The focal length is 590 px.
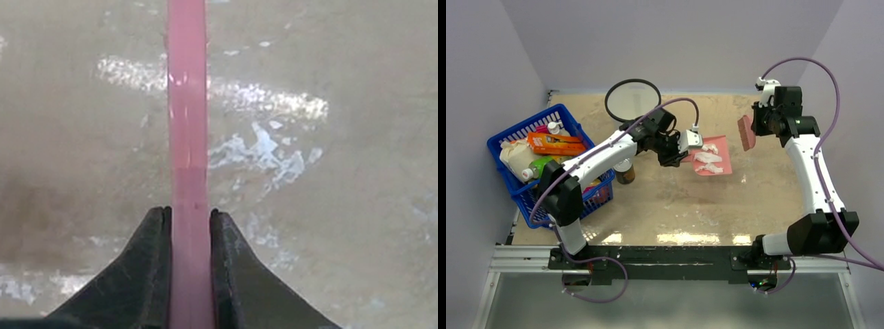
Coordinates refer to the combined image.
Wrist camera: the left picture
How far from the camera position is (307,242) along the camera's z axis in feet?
1.295

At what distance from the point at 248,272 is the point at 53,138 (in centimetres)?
30.2

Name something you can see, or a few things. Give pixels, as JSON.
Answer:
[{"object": "brush", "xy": [187, 84]}]

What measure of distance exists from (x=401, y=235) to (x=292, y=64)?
135 mm

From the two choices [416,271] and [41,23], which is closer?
[41,23]

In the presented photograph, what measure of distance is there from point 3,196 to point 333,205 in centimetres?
21.8

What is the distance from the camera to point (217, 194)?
1.276 ft

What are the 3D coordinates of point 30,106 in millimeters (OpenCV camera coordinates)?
(-123, -37, 378)

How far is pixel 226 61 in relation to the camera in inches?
15.08

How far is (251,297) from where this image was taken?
92 millimetres

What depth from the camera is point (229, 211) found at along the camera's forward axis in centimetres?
39.0

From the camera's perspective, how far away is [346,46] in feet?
1.270

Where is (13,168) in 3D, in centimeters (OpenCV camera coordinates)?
(-13.4, 0.2, 38.0)

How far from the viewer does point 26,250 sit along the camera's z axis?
38.4cm

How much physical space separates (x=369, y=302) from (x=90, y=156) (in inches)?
8.29

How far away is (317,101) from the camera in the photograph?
1.274ft
